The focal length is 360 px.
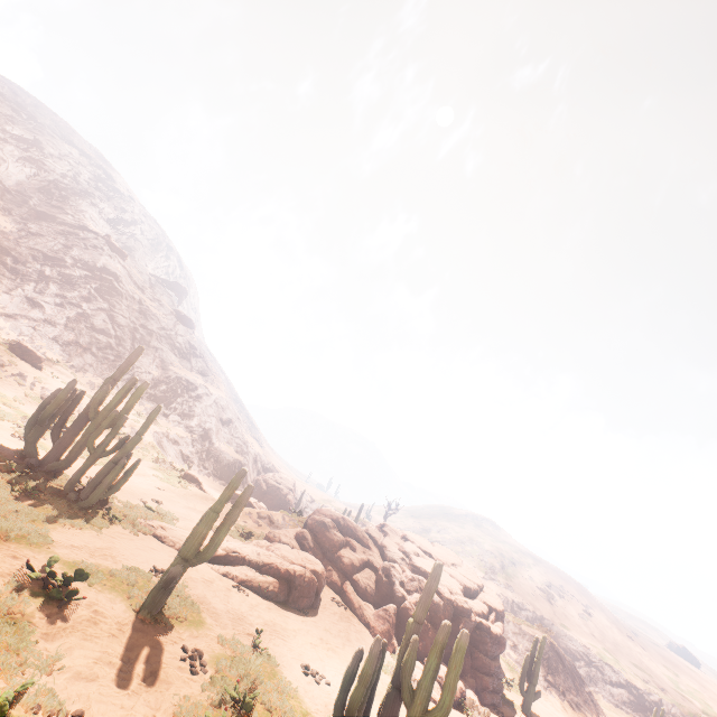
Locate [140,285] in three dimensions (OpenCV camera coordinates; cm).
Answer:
(-3484, -1173, 5731)

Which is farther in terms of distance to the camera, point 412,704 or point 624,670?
point 624,670

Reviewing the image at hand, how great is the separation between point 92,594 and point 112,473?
5.28 metres

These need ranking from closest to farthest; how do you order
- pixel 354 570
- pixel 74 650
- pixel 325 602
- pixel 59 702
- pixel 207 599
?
1. pixel 59 702
2. pixel 74 650
3. pixel 207 599
4. pixel 325 602
5. pixel 354 570

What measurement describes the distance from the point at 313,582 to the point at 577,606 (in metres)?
68.6

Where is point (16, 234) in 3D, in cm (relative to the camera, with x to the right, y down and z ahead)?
(-4150, -1501, 4347)

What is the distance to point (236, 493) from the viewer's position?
104ft

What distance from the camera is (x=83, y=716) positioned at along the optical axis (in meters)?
4.82

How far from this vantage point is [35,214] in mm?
51562

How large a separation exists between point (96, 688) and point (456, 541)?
7263cm

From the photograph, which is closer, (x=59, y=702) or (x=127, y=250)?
(x=59, y=702)

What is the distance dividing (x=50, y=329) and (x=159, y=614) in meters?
40.0

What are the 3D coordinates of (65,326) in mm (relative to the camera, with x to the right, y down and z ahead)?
(-31181, -3398, 38156)

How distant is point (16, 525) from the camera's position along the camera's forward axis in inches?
325

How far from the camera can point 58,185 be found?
60.7m

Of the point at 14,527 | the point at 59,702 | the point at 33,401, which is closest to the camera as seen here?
the point at 59,702

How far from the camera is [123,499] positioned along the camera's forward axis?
603 inches

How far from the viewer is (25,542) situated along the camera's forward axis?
7852mm

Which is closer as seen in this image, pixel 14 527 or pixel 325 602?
pixel 14 527

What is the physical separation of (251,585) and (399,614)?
7.54 meters

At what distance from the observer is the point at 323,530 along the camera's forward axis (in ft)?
65.8

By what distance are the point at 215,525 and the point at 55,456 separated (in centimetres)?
839

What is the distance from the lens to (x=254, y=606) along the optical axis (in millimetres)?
11648
